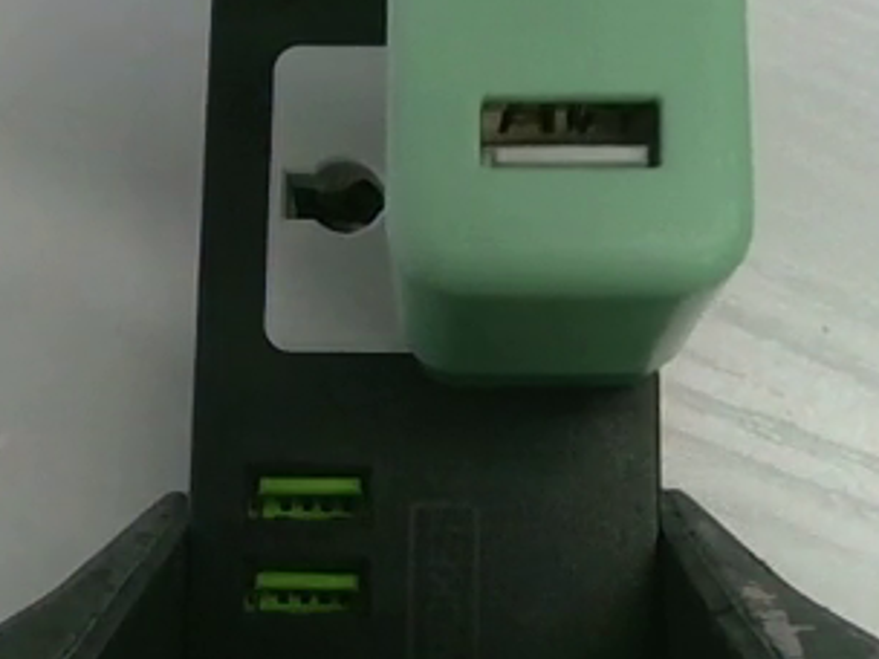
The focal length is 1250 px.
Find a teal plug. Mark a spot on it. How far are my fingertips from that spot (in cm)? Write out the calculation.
Where the fingertips would meet: at (428, 519), depth ≈ 14.9 cm
Teal plug: at (573, 192), depth ≈ 8.5 cm
Forward = object depth - fingertip depth = 8.5 - 14.9 = -6.4 cm
Right of the fingertips ≈ 1.1 cm
Down from the fingertips ≈ -3.0 cm
Distance = sqrt(forward^2 + right^2 + down^2) = sqrt((-6.4)^2 + 1.1^2 + (-3.0)^2) = 7.2 cm
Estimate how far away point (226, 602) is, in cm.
12.6
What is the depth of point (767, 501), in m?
0.16
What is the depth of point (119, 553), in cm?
12.1
